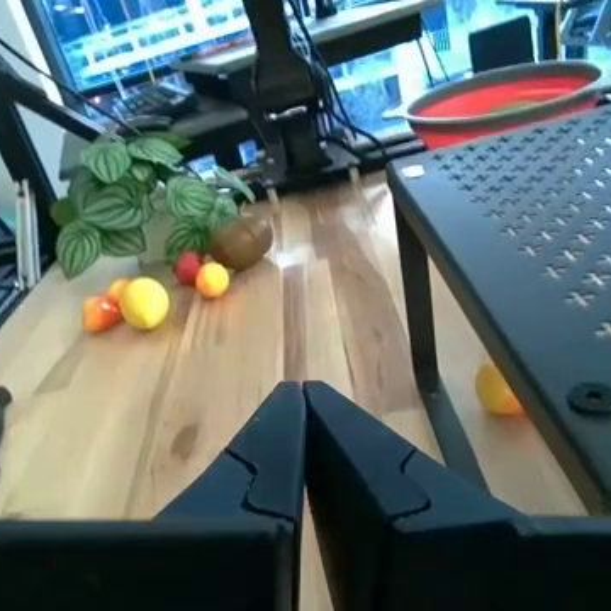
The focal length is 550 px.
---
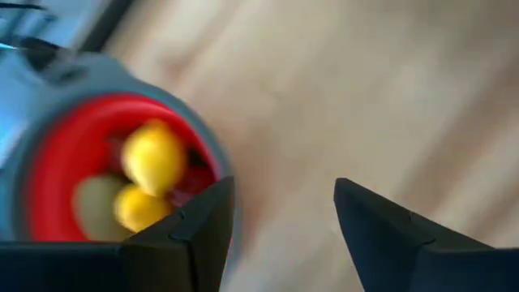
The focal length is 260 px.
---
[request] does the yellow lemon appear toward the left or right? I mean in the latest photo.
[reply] Left.
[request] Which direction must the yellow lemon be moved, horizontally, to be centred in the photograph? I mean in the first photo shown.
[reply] Right.
